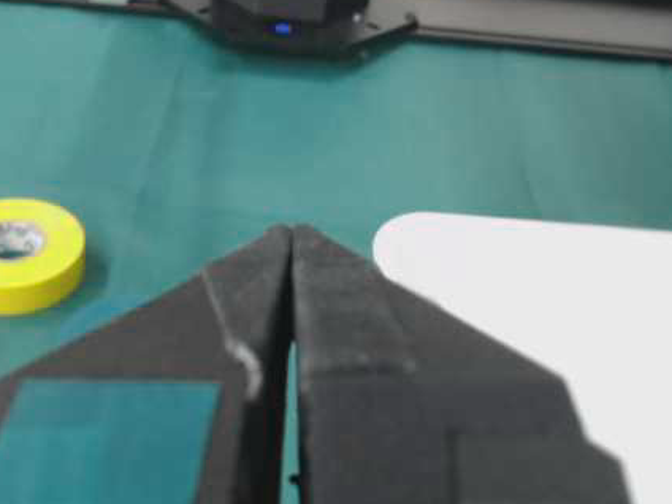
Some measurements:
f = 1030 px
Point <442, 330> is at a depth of 10.8 centimeters.
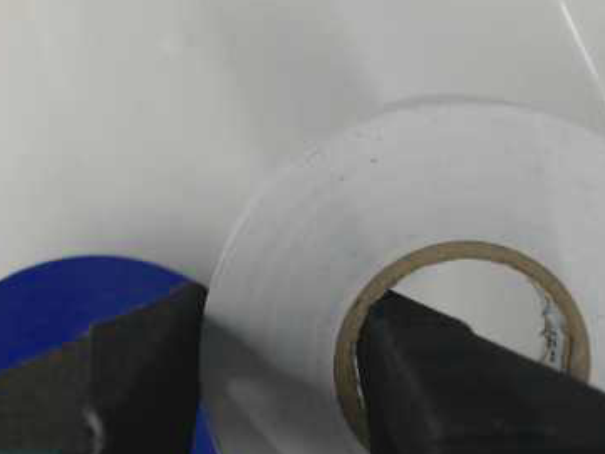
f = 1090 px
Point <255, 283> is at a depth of 15.1 centimeters.
